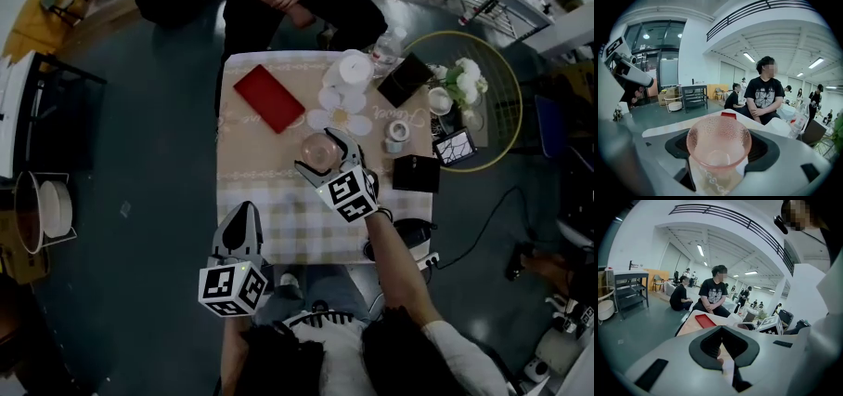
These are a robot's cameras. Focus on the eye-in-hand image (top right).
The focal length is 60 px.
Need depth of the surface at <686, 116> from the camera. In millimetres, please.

1366 millimetres.

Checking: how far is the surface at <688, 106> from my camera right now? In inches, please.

67.3 inches from the camera.

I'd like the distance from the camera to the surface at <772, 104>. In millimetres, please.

The camera is 519 millimetres from the surface at <772, 104>.

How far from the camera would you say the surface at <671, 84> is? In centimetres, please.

It's about 221.6 centimetres away.

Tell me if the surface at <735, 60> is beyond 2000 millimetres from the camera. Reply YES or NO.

YES.

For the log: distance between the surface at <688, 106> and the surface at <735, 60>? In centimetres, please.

My estimate is 430.7 centimetres.

